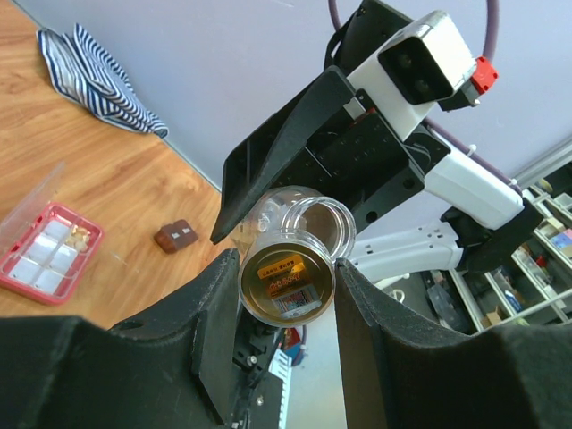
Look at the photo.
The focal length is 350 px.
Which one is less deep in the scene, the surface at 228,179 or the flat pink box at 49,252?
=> The surface at 228,179
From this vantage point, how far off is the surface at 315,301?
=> 9.2 cm
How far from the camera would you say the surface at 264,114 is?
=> 71.3 cm
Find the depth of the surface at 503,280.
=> 394.2 cm
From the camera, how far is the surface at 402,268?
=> 49.1 cm
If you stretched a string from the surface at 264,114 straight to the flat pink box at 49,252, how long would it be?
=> 47.5 cm
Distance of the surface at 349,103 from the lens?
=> 22.3 cm
